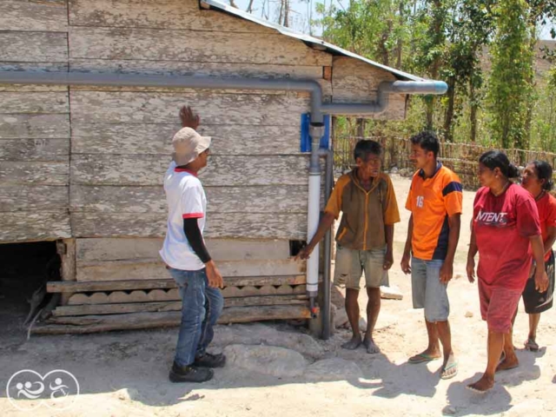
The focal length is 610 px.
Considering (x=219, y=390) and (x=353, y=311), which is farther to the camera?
(x=353, y=311)

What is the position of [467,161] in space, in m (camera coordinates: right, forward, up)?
(4.56, 14.70, 1.14)

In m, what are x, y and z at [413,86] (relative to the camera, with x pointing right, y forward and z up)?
(1.01, 4.57, 0.91)

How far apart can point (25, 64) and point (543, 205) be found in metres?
3.85

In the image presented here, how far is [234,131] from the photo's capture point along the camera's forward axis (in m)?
4.57

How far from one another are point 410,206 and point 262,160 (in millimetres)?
1157

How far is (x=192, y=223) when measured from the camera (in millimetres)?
3691

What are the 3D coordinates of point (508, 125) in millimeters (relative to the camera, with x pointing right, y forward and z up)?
(5767, 15305, 2074)

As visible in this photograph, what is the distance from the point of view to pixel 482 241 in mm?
4039

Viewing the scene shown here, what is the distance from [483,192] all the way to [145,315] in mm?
2667

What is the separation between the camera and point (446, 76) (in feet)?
55.6

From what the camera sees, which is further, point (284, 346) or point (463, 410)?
point (284, 346)

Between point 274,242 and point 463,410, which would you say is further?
point 274,242

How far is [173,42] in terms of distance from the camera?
14.5 ft

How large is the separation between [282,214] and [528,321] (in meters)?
2.49

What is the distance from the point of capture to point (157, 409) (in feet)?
12.2

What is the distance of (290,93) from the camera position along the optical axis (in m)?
4.62

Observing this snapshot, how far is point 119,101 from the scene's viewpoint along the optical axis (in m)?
4.39

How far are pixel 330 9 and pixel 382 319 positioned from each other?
653 inches

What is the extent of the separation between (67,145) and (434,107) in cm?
1604

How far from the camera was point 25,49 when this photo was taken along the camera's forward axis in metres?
4.26
